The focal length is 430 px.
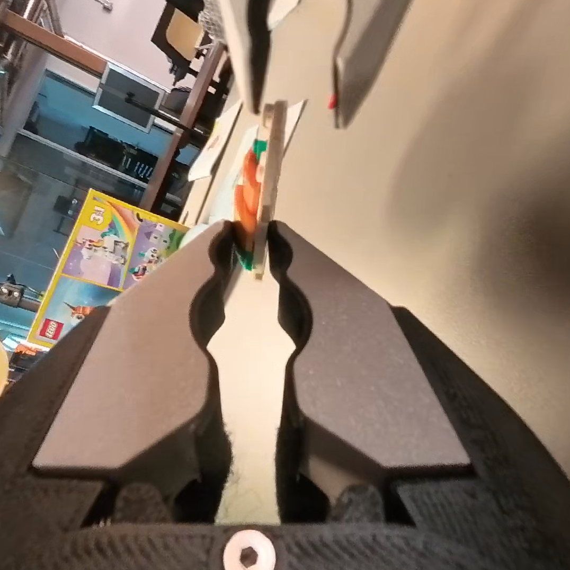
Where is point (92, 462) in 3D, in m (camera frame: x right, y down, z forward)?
(-0.029, 0.026, 0.063)

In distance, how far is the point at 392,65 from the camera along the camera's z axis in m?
0.244

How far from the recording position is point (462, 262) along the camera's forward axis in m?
0.150

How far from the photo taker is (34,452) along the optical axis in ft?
0.209

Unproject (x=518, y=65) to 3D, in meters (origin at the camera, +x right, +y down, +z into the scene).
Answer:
(0.084, -0.081, 0.159)

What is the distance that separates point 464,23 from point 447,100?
1.68 inches

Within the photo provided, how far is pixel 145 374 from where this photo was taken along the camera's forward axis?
7.8cm

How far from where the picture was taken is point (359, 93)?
15.1 centimetres

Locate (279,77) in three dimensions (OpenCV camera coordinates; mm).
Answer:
(-9, -237, 476)

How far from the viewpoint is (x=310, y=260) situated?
0.113 metres

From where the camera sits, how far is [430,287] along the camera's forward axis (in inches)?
6.28

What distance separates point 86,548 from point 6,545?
1.3 centimetres

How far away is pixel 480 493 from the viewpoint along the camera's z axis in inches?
2.54

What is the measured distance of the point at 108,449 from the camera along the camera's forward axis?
65 mm
